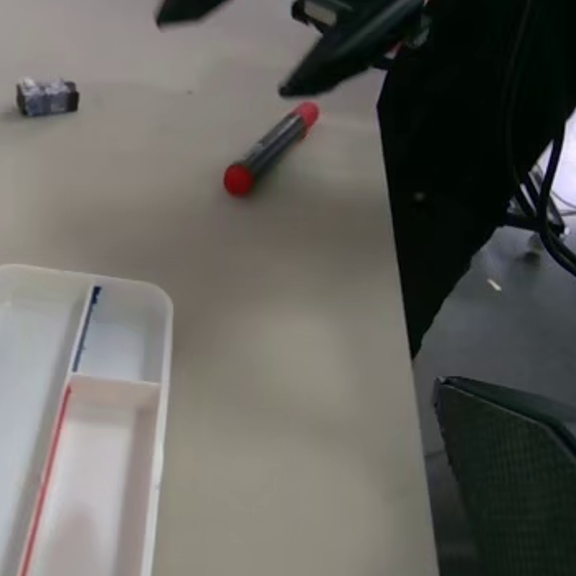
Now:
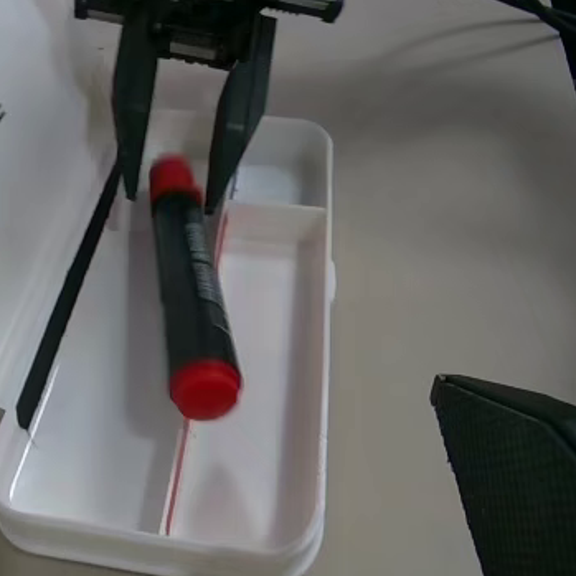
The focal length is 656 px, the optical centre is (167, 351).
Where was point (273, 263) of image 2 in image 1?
[111, 431]
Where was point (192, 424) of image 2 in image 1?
out of view
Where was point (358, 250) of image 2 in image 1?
[191, 418]
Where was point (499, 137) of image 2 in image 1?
[325, 304]
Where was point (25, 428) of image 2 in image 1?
out of view
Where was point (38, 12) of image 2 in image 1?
out of view
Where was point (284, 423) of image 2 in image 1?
out of view
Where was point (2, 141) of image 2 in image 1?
out of view
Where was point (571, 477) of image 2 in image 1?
on the gripper
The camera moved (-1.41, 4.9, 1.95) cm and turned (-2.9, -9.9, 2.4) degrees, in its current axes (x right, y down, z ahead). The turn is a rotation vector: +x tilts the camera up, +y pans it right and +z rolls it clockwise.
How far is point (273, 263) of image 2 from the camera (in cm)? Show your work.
Same point in image 1: (111, 431)
Lens distortion: small
With the camera's turn undone = (111, 431) rotated by (2.9, 9.9, -2.4) degrees = (227, 397)
Shift in y = 397 - 263 = 134 px
Pixels from centre = 397 - 351 = 46 px
Depth = (focal length * move down - pixels from centre * move ahead) / shift = (656 * 4.9 - 46 * 1.95) / 134 = (3214.4 - 89.7) / 134 = 3124.7 / 134 = 23.3 cm
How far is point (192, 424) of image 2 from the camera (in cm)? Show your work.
Same point in image 1: out of view, so can't triangulate
Depth: about 19.3 cm
